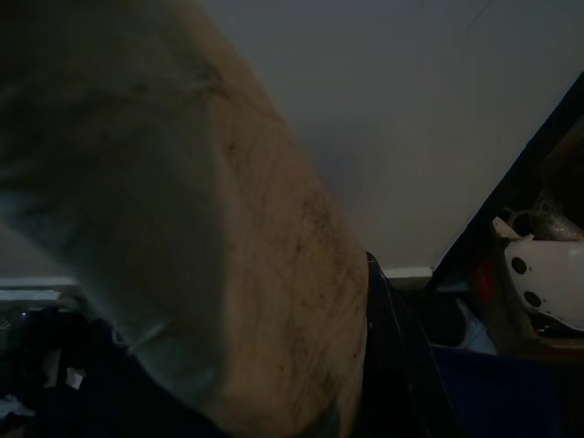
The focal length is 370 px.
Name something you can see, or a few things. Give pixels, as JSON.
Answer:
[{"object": "pale brush", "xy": [183, 228]}]

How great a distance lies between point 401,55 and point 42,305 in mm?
753

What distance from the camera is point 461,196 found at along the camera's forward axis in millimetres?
513

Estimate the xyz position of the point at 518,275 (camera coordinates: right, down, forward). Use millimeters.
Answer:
(381, 98, 627)

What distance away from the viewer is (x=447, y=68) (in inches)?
13.22

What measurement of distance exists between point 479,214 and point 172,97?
0.571 m

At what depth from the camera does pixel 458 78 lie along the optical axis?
34.5 cm

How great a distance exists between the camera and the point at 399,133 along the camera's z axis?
0.404 metres

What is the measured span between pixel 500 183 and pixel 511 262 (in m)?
0.223

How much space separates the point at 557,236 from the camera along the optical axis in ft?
2.370

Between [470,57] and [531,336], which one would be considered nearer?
[470,57]

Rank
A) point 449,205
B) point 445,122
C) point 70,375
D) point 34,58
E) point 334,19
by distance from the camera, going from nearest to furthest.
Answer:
point 34,58 < point 334,19 < point 445,122 < point 449,205 < point 70,375

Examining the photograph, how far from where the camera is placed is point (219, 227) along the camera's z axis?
61mm

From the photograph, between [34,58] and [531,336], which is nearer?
[34,58]

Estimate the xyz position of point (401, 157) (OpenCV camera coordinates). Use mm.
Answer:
(125, -71, 436)

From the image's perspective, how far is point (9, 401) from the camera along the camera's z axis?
652 millimetres

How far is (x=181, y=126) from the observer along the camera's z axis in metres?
0.061

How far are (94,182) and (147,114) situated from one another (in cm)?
1.4
